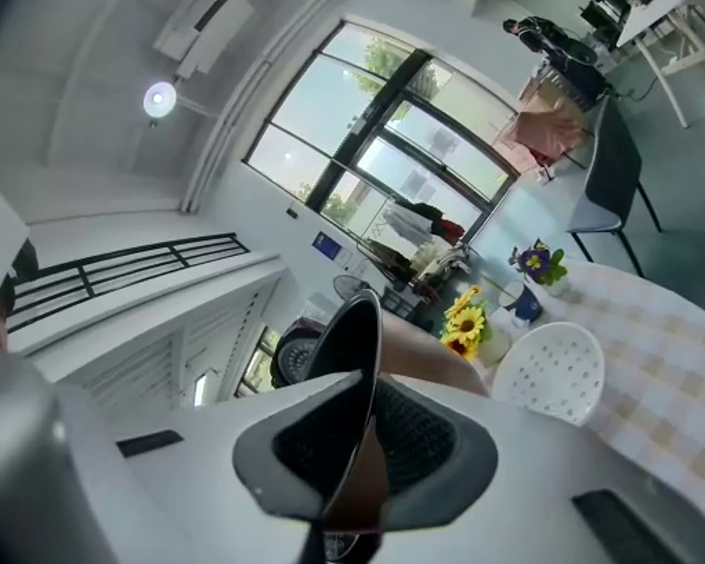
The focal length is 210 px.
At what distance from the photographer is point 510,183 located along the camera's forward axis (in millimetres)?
2672

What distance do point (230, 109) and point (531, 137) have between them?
14.730ft

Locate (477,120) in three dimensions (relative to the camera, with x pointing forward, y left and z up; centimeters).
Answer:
(255.6, -201.7, 267.4)

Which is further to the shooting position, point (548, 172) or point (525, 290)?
point (548, 172)

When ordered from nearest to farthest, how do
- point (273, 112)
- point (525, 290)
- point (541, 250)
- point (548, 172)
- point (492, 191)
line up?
point (541, 250), point (525, 290), point (548, 172), point (492, 191), point (273, 112)

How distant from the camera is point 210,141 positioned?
9.797 ft

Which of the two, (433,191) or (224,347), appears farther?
(224,347)

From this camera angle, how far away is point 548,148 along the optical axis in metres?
1.320

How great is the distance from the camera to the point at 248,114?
3089 millimetres

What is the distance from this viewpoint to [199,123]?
3.152m

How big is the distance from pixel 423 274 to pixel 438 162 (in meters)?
1.861

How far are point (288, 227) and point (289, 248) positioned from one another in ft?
1.196

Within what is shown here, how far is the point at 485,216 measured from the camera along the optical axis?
2.933 meters

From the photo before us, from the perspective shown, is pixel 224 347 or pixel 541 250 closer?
pixel 541 250

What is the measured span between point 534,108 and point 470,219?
6.164 ft

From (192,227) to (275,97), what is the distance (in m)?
2.926

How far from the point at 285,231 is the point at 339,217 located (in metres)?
0.983

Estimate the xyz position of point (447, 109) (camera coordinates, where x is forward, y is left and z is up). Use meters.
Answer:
(2.642, -1.515, 2.867)

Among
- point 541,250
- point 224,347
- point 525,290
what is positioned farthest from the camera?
point 224,347

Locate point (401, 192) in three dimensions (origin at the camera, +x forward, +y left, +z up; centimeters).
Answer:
(321.5, -79.4, 147.4)

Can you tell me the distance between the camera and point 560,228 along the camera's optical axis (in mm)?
1261

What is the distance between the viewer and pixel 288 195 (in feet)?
11.308

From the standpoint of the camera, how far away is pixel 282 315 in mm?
4059
